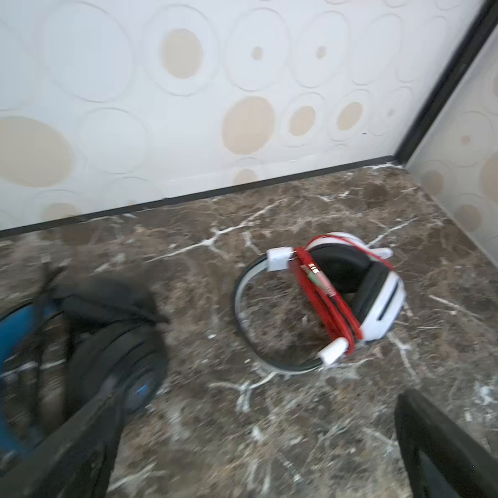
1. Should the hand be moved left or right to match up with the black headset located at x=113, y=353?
left
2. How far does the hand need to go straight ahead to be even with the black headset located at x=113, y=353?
5.2 inches
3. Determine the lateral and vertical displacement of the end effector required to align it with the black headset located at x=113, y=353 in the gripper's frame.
left 5.2 inches, then down 4.3 inches
